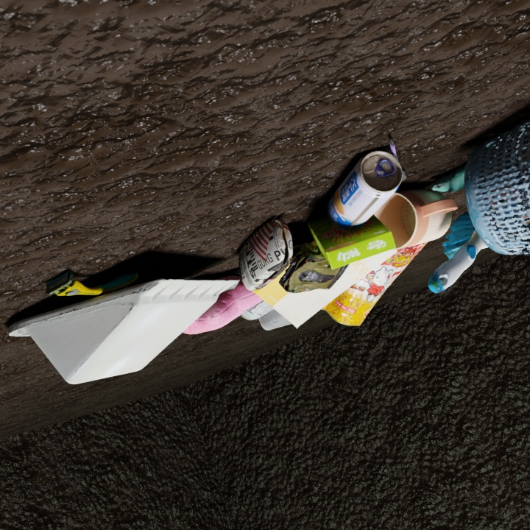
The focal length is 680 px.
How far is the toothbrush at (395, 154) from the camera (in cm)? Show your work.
Opposite edges: (388, 135), (405, 180)
True size across the line of sight ≈ 5.7 cm
Size in the image = √((405 − 388)² + (180 − 135)²) = 48 px
Depth = focal length × true size / size in the image = 680 × 5.7 / 48 = 80.8 cm
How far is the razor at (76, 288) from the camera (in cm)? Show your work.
Opposite edges: (45, 282), (130, 284)
True size across the line of sight ≈ 10.3 cm
Size in the image = √((130 − 45)² + (284 − 282)²) = 85 px
Depth = focal length × true size / size in the image = 680 × 10.3 / 85 = 82.4 cm
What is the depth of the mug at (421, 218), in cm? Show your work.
Opposite edges: (375, 216), (451, 216)
True size across the line of sight ≈ 11.0 cm
Size in the image = 451 − 375 = 76 px
Depth = focal length × true size / size in the image = 680 × 11.0 / 76 = 98.4 cm
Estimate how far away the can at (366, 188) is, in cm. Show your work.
Opposite edges: (393, 155), (339, 225)
True size across the line of sight ≈ 10.4 cm
Size in the image = √((393 − 339)² + (225 − 155)²) = 88 px
Depth = focal length × true size / size in the image = 680 × 10.4 / 88 = 80.4 cm
